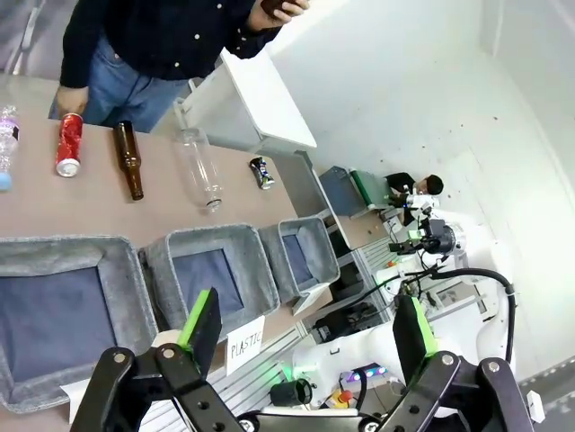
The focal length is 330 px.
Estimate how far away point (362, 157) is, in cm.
385.0
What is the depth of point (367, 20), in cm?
213.6
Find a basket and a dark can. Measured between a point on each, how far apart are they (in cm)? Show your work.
Basket: pixel (325, 247), depth ≈ 110.3 cm
Dark can: pixel (261, 172), depth ≈ 110.2 cm
Difference across the image ≈ 33.7 cm
Depth difference = 110.3 − 110.2 = 0.1 cm
Distance = √(difference across the image² + depth difference²) = √(33.7² + 0.1²) = 33.7 cm
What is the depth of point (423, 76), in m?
3.291
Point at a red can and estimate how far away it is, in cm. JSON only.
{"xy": [68, 145], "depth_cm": 52.1}
